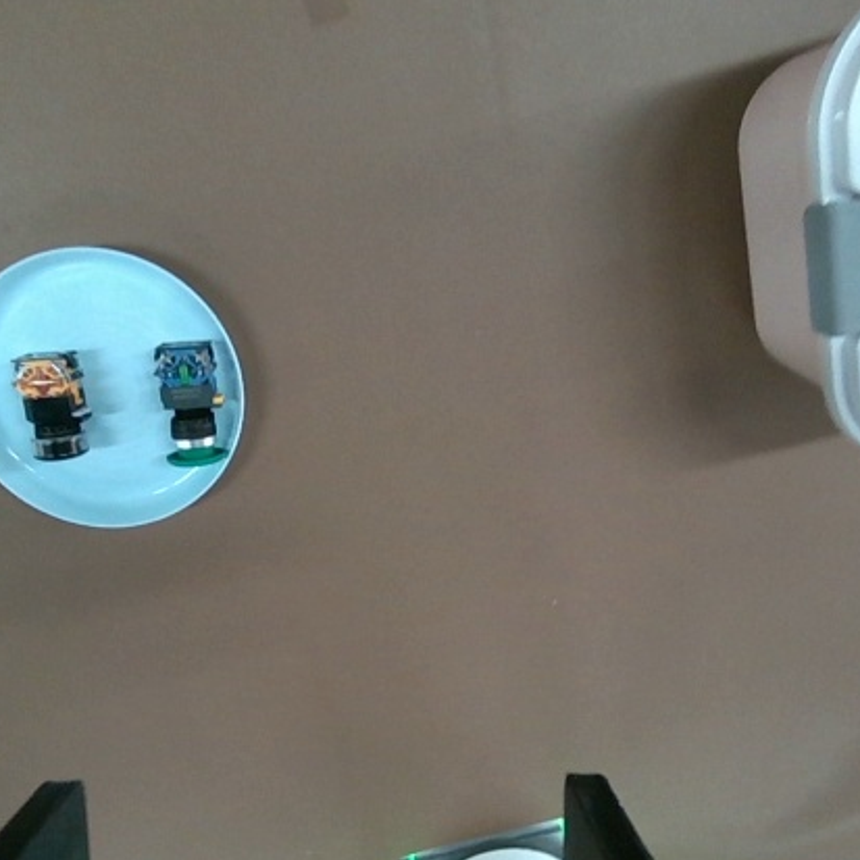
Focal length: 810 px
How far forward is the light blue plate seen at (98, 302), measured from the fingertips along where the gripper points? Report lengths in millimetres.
362 millimetres
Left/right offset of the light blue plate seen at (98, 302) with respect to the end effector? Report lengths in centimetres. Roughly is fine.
left 17 centimetres
